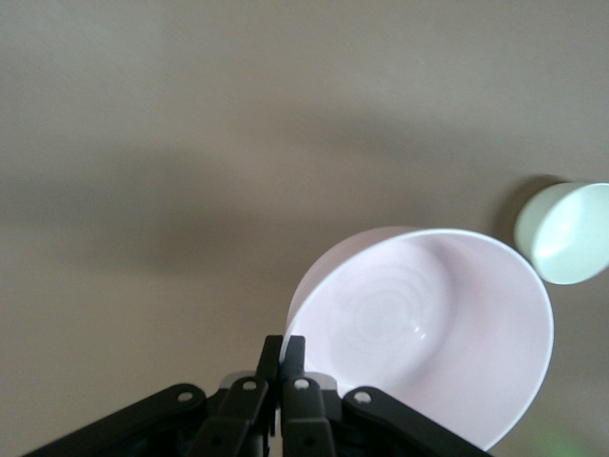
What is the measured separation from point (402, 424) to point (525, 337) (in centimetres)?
10.8

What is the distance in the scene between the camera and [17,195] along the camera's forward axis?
1.021 ft

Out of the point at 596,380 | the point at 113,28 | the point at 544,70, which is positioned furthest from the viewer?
the point at 596,380

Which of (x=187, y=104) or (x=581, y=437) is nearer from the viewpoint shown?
(x=187, y=104)

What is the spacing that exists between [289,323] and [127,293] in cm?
27.7

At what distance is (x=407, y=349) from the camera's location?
0.207m

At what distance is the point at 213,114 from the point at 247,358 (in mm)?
265

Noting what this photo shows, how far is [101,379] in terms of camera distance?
0.392 metres

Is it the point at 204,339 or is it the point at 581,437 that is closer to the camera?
the point at 204,339

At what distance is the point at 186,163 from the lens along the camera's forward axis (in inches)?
12.95

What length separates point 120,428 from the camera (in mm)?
95

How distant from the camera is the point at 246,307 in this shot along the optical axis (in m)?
0.394

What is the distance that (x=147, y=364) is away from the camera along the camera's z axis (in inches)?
15.59

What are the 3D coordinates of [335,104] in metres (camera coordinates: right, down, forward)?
(0.025, -0.117, 0.335)

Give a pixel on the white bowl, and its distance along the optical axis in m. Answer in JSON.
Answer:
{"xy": [567, 232], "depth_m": 0.424}

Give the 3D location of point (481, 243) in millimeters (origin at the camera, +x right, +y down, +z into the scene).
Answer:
(75, 5, 158)

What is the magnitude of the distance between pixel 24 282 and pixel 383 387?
33.5 cm

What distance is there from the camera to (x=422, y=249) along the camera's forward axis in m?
0.190
